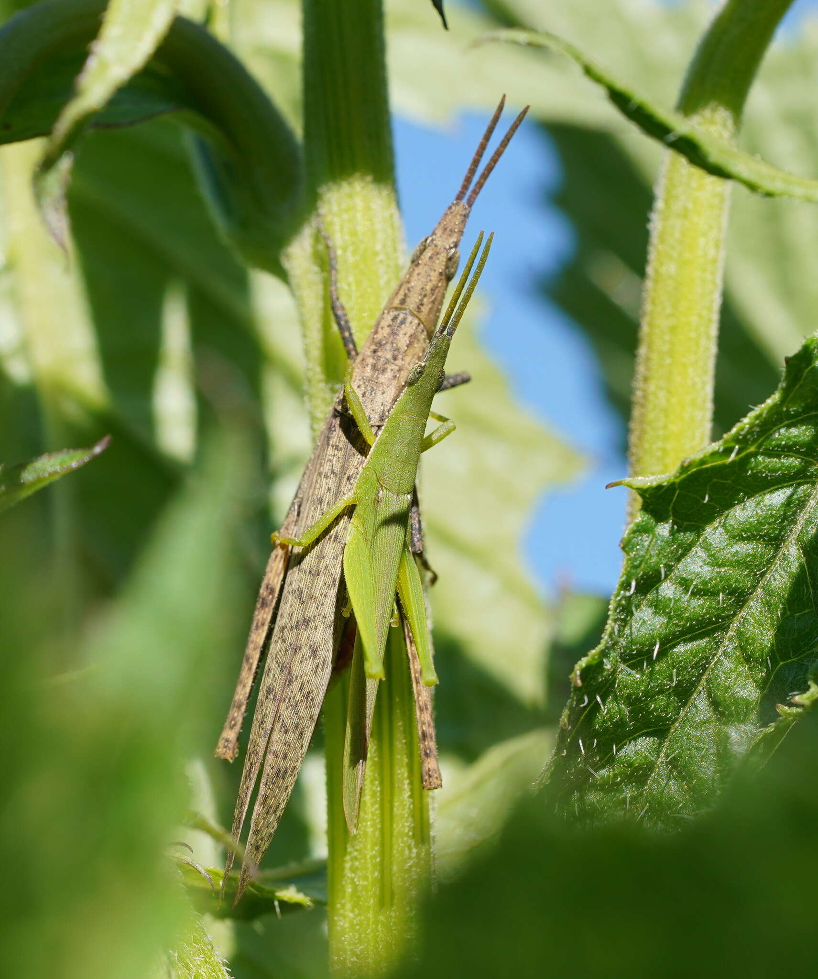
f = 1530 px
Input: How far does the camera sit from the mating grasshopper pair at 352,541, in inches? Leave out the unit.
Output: 3.5
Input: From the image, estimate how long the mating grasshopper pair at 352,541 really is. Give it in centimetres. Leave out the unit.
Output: 4.8
